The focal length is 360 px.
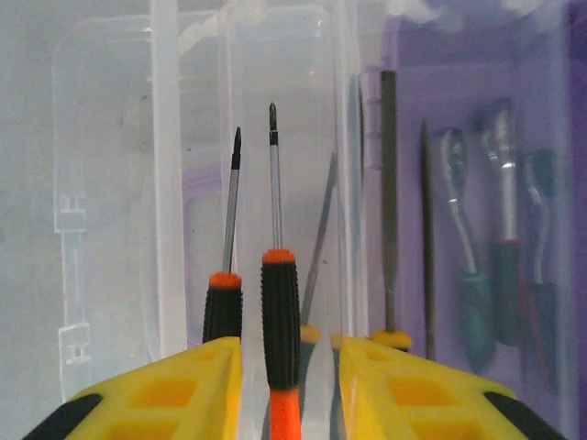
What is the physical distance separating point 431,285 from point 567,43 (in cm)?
16.1

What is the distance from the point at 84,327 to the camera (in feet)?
0.797

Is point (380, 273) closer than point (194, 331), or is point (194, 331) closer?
point (380, 273)

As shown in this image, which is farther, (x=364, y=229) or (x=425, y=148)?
(x=425, y=148)

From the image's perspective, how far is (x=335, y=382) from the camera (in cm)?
15.1

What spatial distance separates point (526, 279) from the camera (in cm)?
21.9

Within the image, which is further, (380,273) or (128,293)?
(128,293)

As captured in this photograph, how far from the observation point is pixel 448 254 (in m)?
0.227

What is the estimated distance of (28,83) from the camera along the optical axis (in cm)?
24.2

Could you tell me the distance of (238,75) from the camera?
23.7 cm

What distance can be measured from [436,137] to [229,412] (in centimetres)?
20.8

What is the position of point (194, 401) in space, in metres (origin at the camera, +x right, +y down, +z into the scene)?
(-0.016, 0.031, 0.061)

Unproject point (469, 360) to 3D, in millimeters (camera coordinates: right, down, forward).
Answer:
(112, 87, 222)

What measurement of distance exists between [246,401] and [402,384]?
0.192 meters

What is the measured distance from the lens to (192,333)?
237 millimetres

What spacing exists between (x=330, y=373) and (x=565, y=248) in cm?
18.2

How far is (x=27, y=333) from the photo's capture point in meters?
0.244

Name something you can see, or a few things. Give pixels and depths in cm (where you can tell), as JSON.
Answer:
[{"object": "thin black-and-orange-handled screwdriver", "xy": [280, 312], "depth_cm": 11.7}, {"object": "clear plastic hinged lid", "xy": [110, 184]}]
